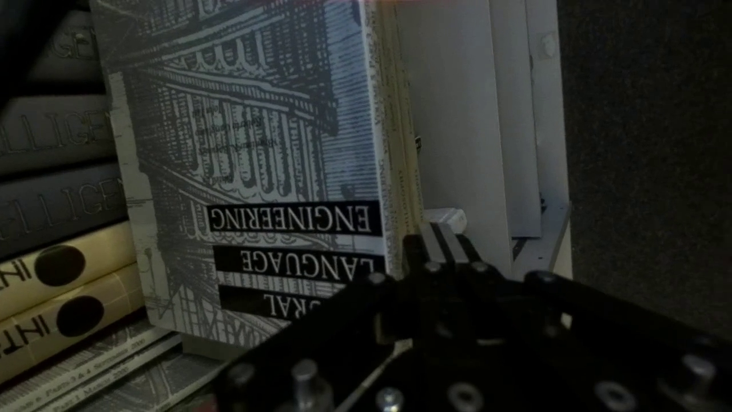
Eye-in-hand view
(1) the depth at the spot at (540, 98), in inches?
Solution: Depth: 45.4in.
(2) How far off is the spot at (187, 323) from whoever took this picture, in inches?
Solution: About 9.2in from the camera.
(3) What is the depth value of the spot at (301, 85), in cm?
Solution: 16.2cm or so.
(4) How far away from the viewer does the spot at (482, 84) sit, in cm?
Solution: 55.2cm.
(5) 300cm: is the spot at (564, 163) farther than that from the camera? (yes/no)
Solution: No.
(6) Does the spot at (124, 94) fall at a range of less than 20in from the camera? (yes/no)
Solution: Yes.
